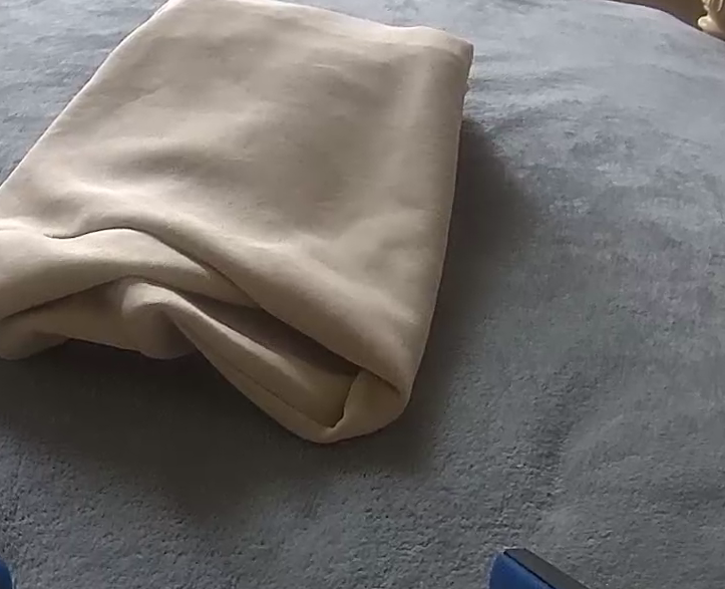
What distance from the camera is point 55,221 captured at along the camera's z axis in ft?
1.11

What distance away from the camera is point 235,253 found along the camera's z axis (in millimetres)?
314

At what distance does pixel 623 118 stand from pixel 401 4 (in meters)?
0.26

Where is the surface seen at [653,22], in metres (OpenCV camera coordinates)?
(0.353, -0.328, 0.806)

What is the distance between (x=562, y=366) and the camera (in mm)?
353

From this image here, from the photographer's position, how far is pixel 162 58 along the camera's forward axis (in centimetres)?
42.8

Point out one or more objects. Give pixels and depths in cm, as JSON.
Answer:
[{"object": "grey blanket", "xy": [662, 344], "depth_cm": 37.6}]

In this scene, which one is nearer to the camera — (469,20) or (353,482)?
(353,482)

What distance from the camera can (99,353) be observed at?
32.3 cm

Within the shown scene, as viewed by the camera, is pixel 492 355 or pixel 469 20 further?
pixel 469 20

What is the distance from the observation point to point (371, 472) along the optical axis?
294mm

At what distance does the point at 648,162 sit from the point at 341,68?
0.25 meters

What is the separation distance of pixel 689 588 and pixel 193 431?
8.52 inches

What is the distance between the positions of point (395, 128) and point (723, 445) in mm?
239

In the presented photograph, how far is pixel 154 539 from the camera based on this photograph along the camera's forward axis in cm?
25.8

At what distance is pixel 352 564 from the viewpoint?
0.858 ft

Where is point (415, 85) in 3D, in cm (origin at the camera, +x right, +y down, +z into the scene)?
(3.3, -12.4, 43.1)

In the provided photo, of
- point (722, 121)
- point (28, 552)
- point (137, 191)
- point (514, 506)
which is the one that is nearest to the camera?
point (28, 552)
